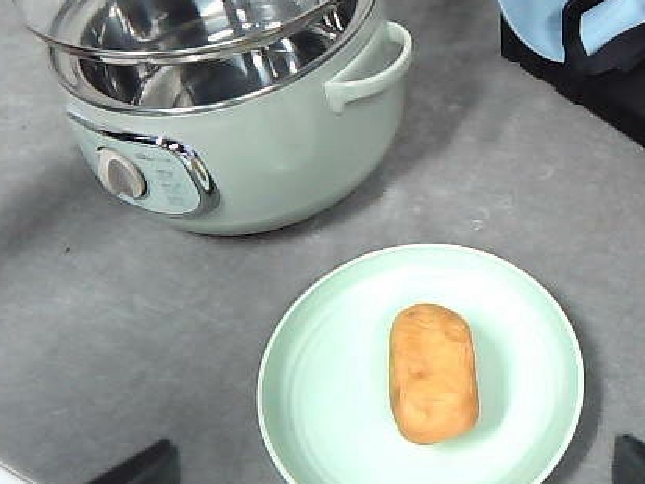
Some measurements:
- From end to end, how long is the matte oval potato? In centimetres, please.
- 8.5cm.
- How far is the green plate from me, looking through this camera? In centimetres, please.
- 43.0cm.
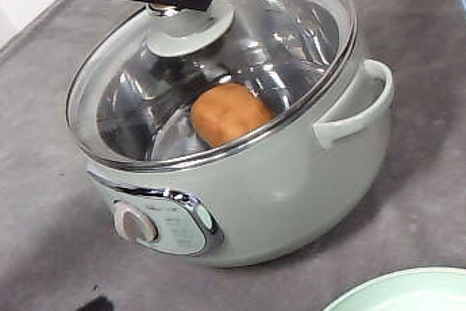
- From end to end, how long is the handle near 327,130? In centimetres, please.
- 7.2cm.
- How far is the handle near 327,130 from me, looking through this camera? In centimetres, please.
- 40.9cm.
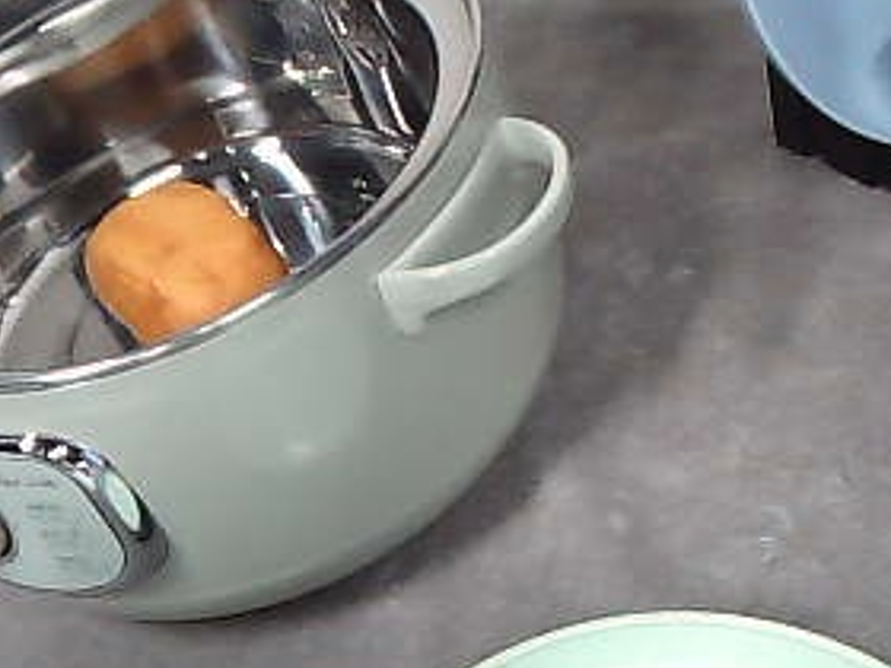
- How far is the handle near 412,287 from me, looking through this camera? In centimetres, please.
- 40.2cm.
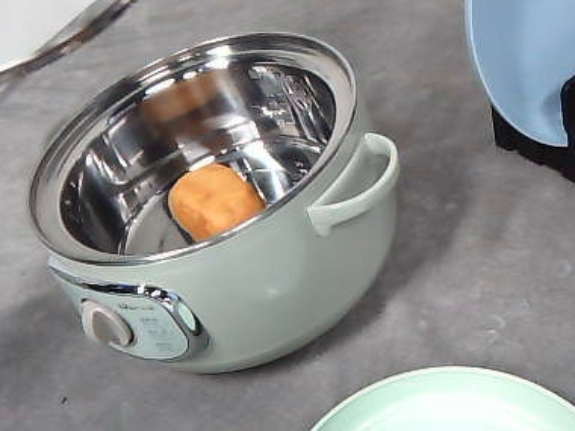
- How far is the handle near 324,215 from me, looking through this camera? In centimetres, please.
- 40.3cm.
